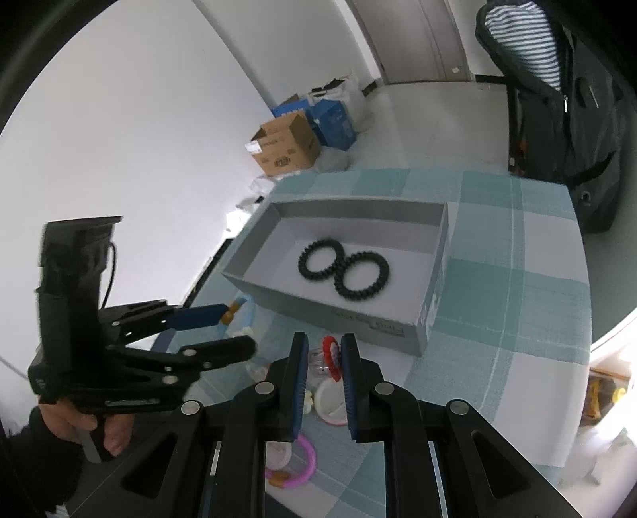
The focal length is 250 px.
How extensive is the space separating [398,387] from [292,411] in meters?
0.04

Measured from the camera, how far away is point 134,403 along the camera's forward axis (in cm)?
8.7

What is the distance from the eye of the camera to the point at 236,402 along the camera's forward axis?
0.07 m

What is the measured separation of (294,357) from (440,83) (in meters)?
2.40

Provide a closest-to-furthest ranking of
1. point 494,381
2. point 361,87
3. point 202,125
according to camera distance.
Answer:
point 494,381
point 202,125
point 361,87

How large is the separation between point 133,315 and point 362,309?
20.3cm

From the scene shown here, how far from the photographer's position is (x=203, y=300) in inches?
12.37

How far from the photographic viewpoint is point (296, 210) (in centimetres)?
25.0

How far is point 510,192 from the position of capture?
0.20 metres

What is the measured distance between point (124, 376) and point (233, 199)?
112.6 centimetres

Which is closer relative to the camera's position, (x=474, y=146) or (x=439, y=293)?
(x=439, y=293)

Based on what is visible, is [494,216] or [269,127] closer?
[494,216]

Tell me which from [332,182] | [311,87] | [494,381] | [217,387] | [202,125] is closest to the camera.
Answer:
[494,381]

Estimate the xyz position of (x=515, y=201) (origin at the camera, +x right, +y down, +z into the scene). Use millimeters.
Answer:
(204, -80, 195)

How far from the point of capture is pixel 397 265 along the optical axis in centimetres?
21.8

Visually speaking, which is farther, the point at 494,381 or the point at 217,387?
the point at 217,387

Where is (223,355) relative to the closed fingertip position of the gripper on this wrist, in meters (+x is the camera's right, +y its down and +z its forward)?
(-0.067, 0.014, 0.013)

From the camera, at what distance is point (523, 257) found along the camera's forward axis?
164 millimetres

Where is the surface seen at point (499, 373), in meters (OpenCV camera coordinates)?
(0.122, 0.068, 0.130)

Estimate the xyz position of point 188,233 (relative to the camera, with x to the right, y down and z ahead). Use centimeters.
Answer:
(-60.2, -19.1, 95.2)

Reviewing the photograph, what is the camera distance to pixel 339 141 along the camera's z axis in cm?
116.9

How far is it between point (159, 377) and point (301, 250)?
210 millimetres

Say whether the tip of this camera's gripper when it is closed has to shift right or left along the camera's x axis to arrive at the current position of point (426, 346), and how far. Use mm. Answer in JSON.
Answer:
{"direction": "right", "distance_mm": 75}

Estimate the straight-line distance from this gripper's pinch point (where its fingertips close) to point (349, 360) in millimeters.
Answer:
39

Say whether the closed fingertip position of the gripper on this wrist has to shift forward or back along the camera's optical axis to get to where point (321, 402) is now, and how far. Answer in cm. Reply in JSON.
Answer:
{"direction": "forward", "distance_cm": 4.4}

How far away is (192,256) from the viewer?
3.252ft

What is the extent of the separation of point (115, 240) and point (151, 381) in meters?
0.97
